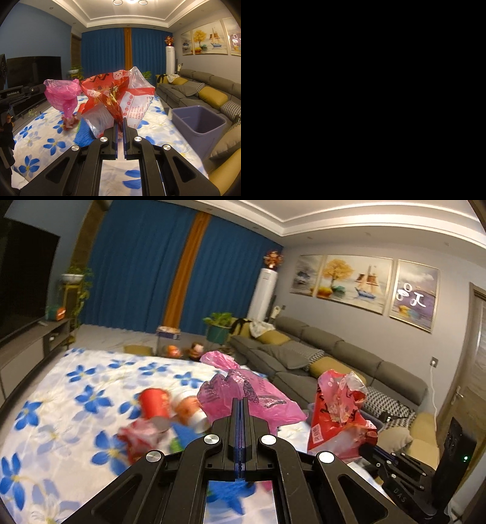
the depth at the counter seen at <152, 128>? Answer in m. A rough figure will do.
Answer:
~0.4 m.
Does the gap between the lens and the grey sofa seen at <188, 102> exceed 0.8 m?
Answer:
Yes.
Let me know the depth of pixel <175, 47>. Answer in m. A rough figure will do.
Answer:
~2.7 m.
